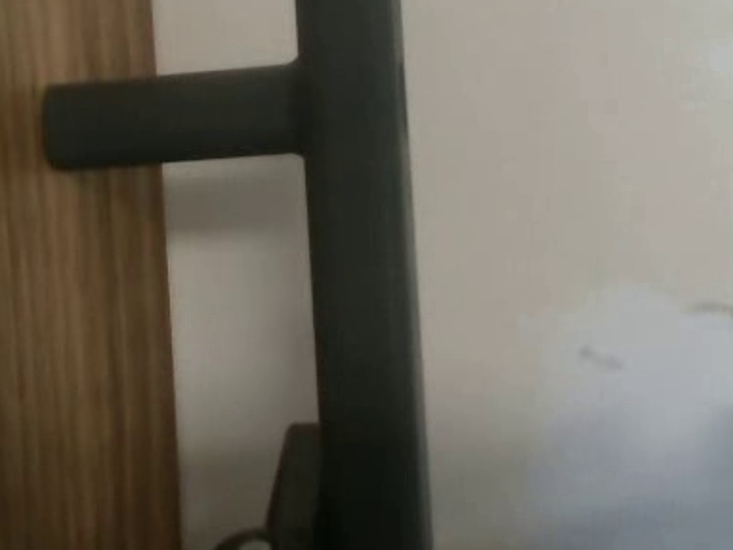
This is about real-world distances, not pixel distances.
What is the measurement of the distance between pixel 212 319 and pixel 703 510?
4.14 inches

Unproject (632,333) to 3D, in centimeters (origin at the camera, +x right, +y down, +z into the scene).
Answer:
(5.2, 1.1, 22.7)

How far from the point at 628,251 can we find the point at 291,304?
69 millimetres

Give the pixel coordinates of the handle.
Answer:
[359,233]

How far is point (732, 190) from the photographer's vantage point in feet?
0.732

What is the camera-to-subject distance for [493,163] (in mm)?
231

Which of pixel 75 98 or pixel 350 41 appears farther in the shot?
pixel 75 98

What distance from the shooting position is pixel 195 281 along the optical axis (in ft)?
0.793

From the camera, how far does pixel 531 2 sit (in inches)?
9.01

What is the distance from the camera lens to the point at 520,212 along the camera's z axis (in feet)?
0.755

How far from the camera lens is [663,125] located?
0.739 feet

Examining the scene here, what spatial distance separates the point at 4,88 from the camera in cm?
17.8

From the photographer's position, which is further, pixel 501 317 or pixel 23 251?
pixel 501 317

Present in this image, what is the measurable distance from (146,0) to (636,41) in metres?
0.100

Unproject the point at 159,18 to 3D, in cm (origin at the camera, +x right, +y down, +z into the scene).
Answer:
(-4.3, -5.4, 24.2)

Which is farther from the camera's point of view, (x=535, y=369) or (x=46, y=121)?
(x=535, y=369)

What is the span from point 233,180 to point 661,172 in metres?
0.086

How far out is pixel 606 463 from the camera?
229 millimetres
